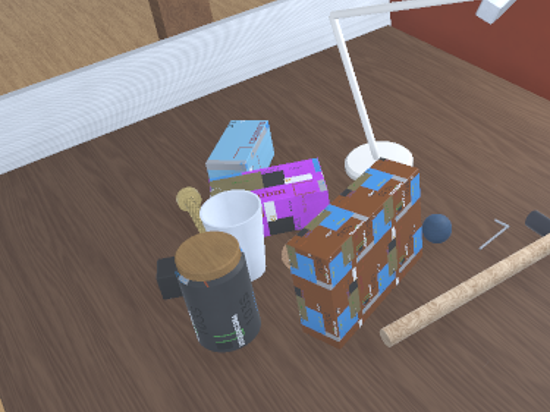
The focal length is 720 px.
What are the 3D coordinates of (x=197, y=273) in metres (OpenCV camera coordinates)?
(-0.089, 0.078, 0.837)

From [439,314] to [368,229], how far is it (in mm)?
146

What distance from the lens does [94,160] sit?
1.352 m

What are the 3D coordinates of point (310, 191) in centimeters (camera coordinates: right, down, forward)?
(5.2, -2.2, 105.9)

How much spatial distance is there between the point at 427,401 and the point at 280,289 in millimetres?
273

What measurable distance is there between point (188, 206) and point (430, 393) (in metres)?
0.506

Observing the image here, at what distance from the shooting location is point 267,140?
1.235 m

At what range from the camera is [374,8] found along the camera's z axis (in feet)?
3.327

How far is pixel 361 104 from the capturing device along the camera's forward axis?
3.723 feet

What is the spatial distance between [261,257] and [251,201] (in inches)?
3.12

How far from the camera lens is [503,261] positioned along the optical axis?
3.047 feet

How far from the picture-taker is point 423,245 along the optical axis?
3.342 ft

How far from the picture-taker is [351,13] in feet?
3.425

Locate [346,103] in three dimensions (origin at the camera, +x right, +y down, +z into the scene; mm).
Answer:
(139, -198, 1381)

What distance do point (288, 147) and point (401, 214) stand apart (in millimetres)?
416

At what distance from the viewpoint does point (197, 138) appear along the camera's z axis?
4.462 ft

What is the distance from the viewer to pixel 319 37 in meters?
1.565
